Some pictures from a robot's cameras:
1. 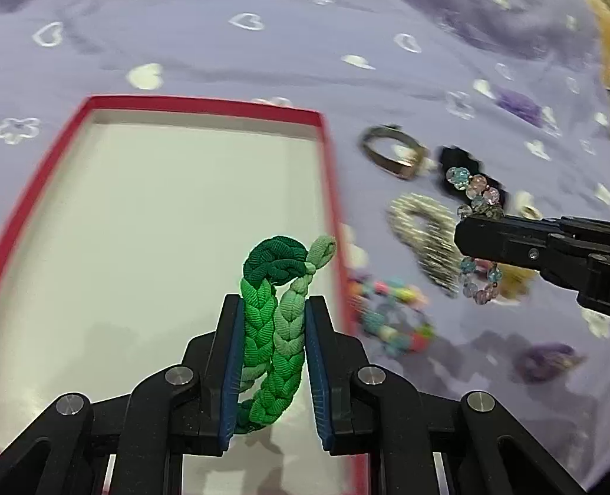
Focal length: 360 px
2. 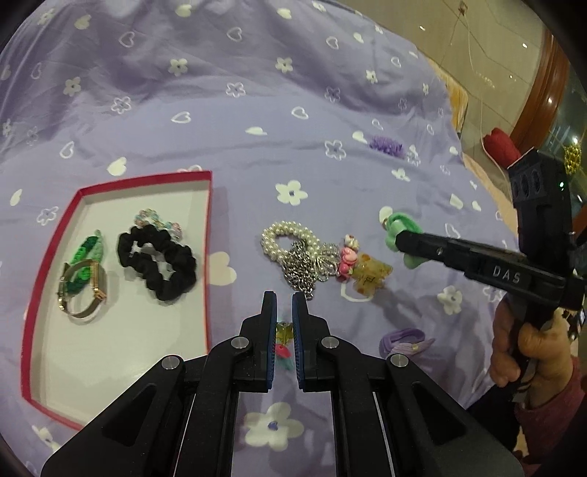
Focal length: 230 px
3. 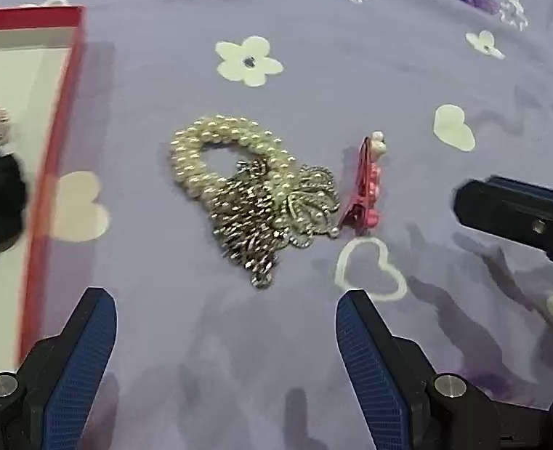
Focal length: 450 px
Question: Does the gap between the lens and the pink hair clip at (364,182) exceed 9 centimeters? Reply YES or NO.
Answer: YES

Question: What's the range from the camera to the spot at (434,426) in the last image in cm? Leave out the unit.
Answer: 7.4

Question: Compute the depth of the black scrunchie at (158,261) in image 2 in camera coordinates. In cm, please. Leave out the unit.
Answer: 20.0

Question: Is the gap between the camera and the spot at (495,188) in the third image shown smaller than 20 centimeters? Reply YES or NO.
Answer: YES

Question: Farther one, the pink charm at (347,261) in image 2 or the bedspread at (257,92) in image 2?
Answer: bedspread

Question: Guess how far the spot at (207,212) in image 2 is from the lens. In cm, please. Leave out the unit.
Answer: 21.8

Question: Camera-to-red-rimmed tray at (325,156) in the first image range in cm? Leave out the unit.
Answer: 27.4

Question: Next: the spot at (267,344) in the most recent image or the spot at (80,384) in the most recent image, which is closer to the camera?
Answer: spot at (80,384) in the most recent image

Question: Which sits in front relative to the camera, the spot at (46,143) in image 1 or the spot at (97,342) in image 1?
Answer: spot at (97,342) in image 1

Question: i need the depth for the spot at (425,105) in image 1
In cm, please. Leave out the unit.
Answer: 38.5

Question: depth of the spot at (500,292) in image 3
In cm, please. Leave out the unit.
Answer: 21.7

